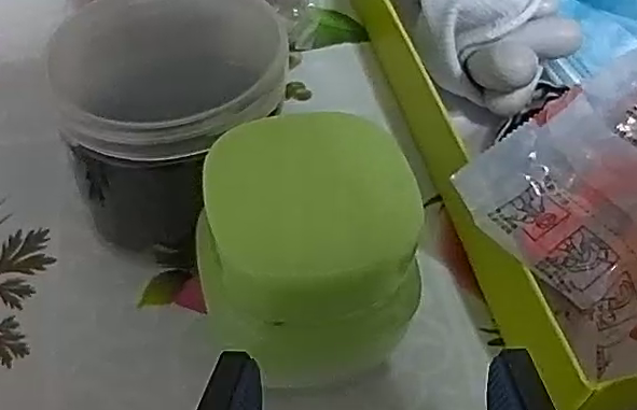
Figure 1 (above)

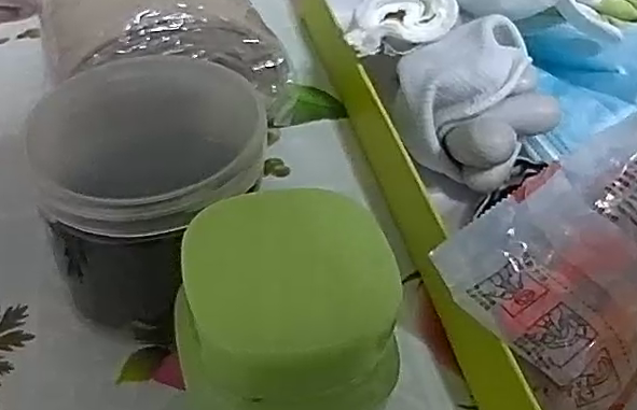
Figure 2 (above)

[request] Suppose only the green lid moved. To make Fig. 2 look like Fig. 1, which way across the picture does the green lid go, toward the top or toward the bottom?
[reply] toward the top
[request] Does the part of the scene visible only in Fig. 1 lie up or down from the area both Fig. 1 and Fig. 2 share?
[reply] down
